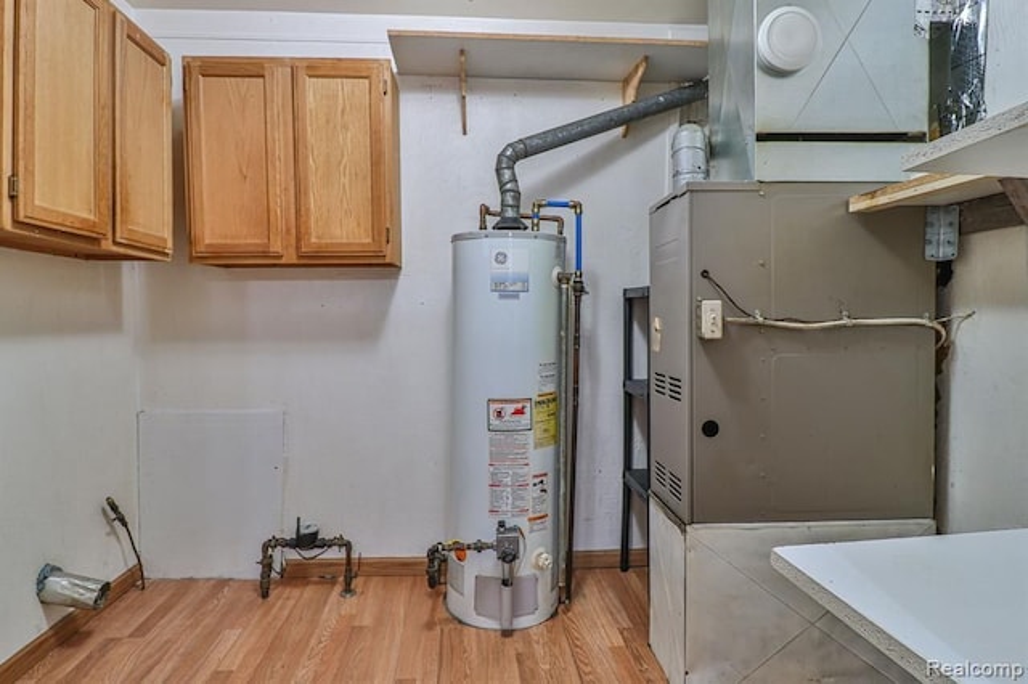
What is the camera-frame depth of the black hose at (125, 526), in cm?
239.5
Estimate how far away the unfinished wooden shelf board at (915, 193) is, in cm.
146.6
